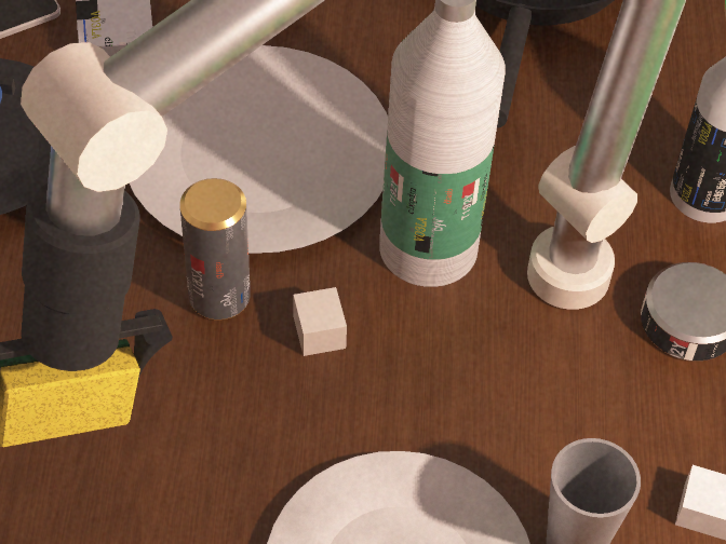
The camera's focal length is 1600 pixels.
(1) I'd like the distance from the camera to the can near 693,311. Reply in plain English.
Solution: It's 1.35m away.
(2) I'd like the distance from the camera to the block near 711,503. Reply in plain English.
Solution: It's 1.24m away.
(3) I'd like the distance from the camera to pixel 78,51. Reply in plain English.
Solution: It's 0.86m away.
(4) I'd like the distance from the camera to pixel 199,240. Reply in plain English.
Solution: It's 1.28m away.
